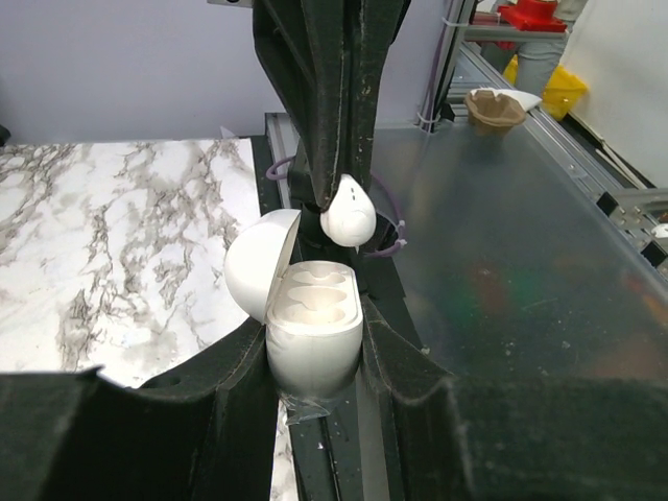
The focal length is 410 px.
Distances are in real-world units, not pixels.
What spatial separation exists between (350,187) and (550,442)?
106 millimetres

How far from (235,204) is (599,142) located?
7.988ft

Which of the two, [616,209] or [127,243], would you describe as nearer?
[127,243]

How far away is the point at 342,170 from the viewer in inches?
5.25

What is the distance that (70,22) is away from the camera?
1.818ft

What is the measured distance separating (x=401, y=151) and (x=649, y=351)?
452mm

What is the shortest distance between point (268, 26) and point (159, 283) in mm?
383

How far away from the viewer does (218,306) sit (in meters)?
0.460

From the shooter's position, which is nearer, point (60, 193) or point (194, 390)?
point (194, 390)

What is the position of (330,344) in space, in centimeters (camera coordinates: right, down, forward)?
(-0.1, 2.0, 9.1)

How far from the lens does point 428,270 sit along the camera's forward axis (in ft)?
1.734

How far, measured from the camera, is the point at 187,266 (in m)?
0.492

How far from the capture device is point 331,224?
5.15 inches

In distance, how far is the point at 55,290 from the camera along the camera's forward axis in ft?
1.475

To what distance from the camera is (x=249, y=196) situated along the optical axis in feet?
1.936

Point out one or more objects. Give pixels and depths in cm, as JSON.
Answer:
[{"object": "case", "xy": [314, 338], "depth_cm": 9.0}]

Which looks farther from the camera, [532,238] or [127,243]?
[532,238]

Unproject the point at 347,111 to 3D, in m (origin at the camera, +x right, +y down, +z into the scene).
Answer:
(0.003, -0.045, 0.127)
